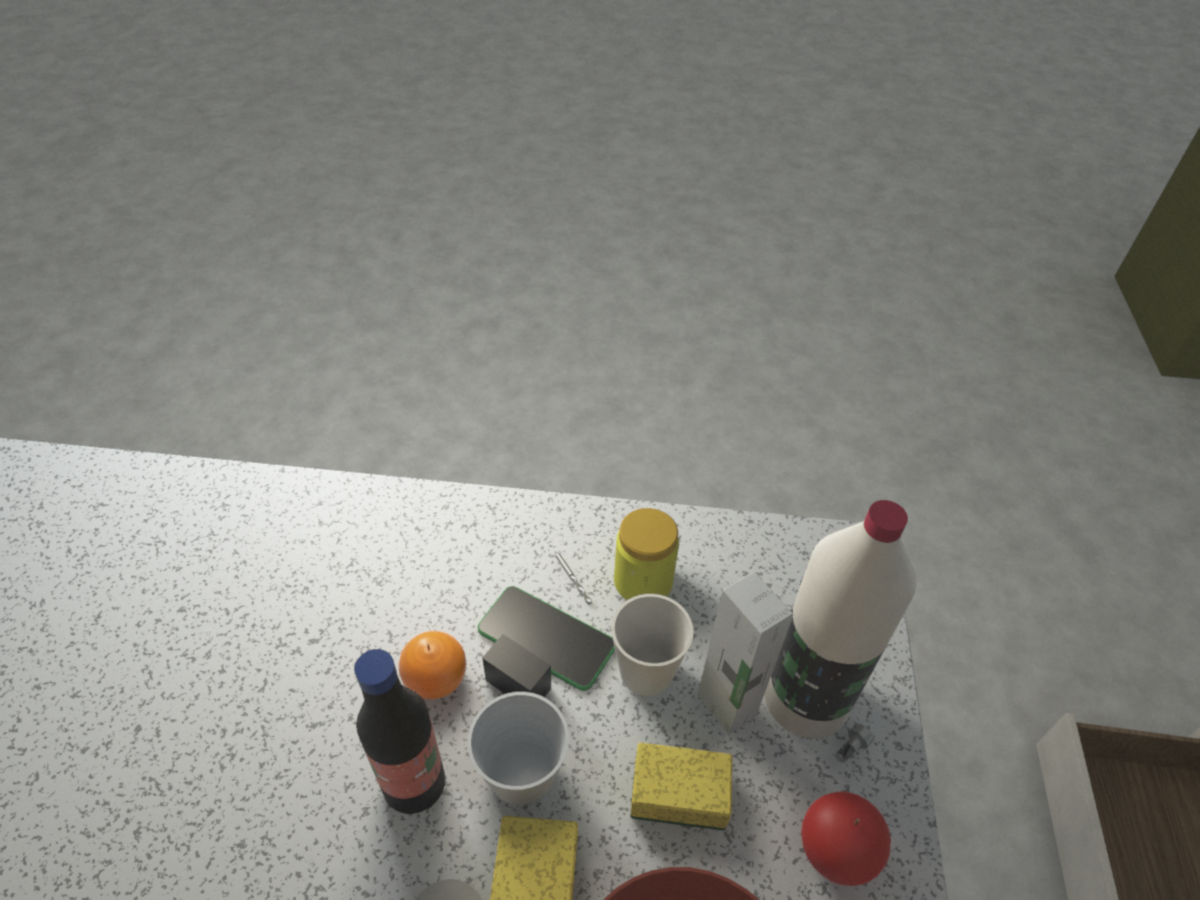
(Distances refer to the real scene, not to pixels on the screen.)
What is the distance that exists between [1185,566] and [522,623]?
1546 mm

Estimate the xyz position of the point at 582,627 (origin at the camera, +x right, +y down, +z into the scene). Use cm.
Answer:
(-1.9, 19.2, 94.8)

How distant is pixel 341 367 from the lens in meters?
2.128

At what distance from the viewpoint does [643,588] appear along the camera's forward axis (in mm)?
946

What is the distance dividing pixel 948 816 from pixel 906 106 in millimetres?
2506

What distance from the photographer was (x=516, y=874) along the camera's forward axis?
75.2cm

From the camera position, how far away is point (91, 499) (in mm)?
1056

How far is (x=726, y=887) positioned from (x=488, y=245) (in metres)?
2.032

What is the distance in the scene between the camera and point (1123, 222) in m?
2.641

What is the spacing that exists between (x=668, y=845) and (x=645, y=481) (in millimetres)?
1146

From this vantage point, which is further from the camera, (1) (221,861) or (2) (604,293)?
(2) (604,293)

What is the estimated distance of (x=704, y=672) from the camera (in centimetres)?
86.7

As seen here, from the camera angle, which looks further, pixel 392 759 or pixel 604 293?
pixel 604 293

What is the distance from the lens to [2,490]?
106.2cm

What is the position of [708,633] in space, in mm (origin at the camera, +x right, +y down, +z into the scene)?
(119, 201, 957)

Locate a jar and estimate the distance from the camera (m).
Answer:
(646, 553), 0.904 m

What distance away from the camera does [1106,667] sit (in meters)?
1.642

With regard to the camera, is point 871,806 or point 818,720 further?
point 818,720
